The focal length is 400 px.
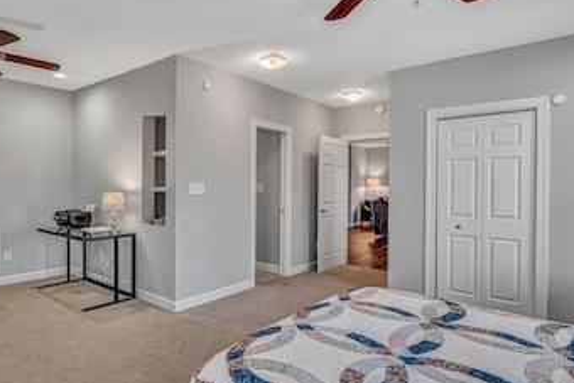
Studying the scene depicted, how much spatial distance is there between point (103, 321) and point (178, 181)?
57.4 inches

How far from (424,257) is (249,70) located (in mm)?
2640

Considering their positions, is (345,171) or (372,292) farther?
(345,171)

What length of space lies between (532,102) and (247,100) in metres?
2.66

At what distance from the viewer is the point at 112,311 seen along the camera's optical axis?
12.0 ft

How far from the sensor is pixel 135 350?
9.39 feet

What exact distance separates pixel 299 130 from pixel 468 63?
214 centimetres

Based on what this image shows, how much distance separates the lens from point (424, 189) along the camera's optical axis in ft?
14.1

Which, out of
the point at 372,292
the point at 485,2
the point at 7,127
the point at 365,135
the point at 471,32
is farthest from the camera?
the point at 365,135

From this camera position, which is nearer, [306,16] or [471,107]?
[306,16]

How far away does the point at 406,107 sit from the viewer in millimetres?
4398

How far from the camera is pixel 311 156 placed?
19.2ft

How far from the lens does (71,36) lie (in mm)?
3093

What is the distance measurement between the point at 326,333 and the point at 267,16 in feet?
7.41

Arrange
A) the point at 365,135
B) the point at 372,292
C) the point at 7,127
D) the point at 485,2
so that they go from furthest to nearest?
1. the point at 365,135
2. the point at 7,127
3. the point at 485,2
4. the point at 372,292

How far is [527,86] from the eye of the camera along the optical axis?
12.7 feet

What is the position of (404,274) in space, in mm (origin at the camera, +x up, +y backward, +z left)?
(-850, -4436, -1138)

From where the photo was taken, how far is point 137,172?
413 cm

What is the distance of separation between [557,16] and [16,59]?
4228mm

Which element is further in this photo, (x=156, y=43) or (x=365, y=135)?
(x=365, y=135)

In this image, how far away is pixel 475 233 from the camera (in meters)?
4.12

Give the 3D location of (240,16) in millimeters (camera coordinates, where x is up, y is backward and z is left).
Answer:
(1295, -2911, 372)

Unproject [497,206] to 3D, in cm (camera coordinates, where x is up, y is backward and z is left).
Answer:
(-13, -402, -181)
